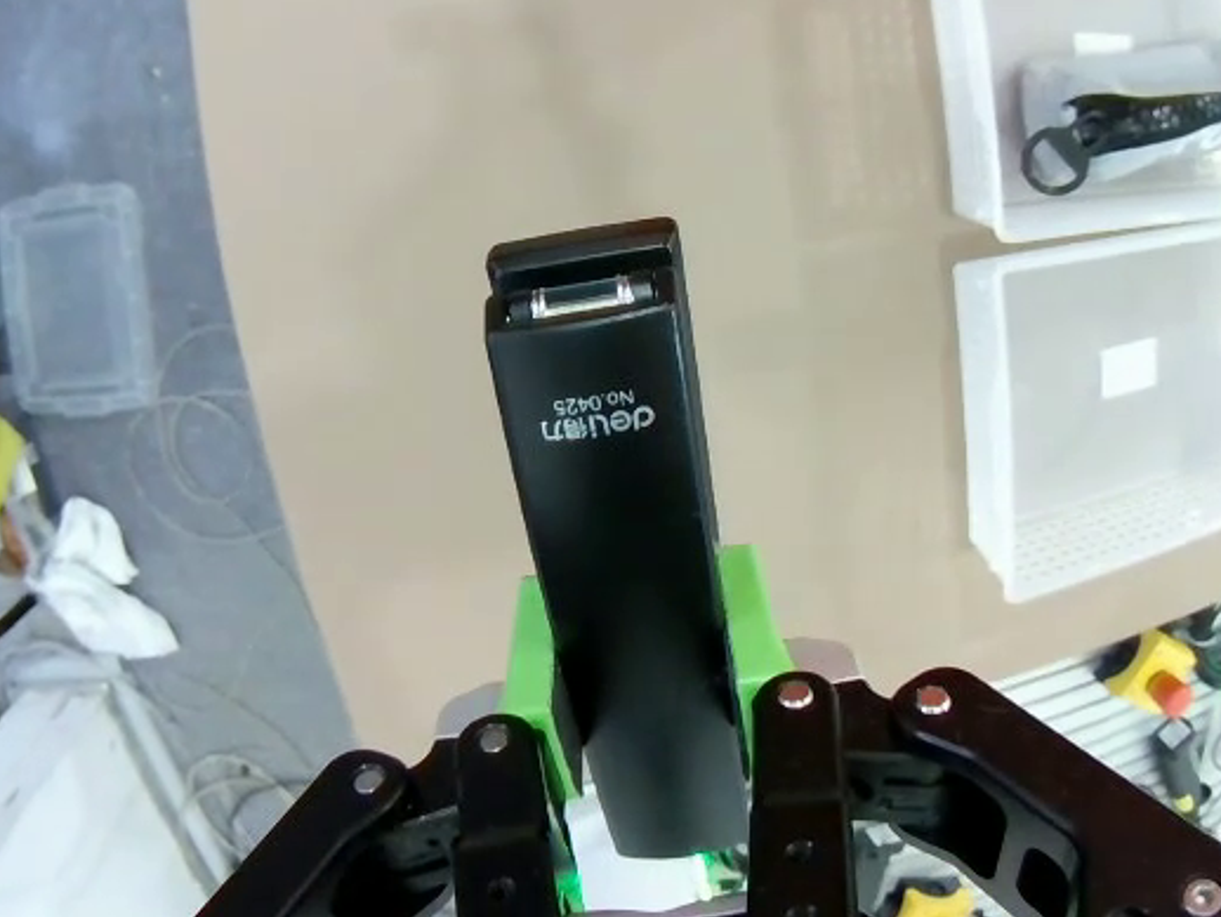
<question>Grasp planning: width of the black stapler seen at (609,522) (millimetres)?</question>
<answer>Roughly 26 millimetres.</answer>
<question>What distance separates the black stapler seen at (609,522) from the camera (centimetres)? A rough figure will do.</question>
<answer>Approximately 12 centimetres.</answer>
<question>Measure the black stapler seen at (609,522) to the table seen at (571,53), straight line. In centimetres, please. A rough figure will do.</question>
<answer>About 39 centimetres.</answer>
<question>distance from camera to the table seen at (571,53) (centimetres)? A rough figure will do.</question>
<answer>Looks like 46 centimetres.</answer>
